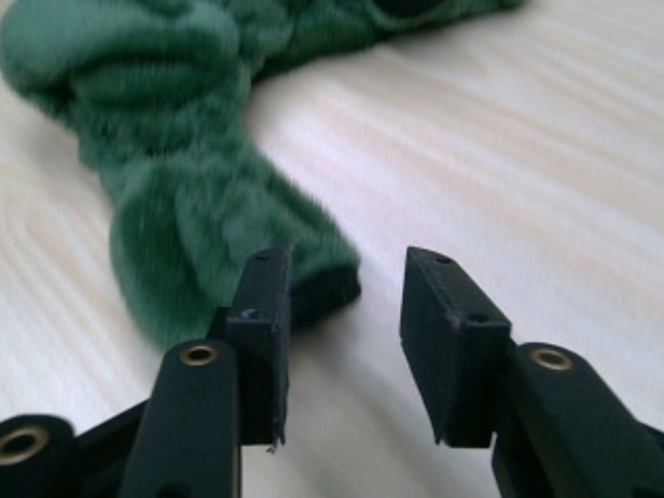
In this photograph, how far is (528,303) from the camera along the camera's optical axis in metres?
0.144

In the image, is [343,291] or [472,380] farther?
[343,291]

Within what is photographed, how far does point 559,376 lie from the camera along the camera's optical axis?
0.214ft

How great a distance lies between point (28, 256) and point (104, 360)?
5.5cm

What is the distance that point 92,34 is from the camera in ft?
0.489

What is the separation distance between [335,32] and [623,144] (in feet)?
0.389

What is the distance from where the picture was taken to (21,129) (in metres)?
0.188

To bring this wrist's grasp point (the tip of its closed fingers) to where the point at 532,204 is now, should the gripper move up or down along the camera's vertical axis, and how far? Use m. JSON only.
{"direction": "up", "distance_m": 0.022}

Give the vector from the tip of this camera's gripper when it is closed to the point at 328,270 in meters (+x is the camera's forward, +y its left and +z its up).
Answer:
(0.006, 0.002, 0.001)

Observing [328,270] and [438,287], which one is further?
[328,270]

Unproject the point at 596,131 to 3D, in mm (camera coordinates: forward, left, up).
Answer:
(174, -98, 44)

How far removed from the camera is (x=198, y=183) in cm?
13.8

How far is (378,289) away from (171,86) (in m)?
0.103

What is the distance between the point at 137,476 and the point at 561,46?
21.9cm

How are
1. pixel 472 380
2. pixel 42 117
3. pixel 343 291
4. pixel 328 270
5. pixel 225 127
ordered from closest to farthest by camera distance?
pixel 472 380, pixel 328 270, pixel 343 291, pixel 225 127, pixel 42 117

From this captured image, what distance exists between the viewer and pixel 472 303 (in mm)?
77

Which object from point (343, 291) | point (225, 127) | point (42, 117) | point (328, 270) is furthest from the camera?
point (42, 117)

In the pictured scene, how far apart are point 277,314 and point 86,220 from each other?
0.419ft

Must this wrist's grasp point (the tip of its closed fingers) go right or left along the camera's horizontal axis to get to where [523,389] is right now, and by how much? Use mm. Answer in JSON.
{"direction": "right", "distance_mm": 25}

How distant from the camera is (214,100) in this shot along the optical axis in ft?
0.539

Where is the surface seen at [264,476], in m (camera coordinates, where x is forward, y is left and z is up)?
(0.124, 0.019, -0.063)

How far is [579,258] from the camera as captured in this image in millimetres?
151

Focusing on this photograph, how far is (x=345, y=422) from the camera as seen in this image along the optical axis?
0.130m

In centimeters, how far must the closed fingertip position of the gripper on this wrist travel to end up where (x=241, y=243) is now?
2.9

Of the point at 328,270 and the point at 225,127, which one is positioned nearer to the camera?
the point at 328,270

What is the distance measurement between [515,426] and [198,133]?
0.137 metres

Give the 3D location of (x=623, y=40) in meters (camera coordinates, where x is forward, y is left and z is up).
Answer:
(0.195, -0.121, 0.087)
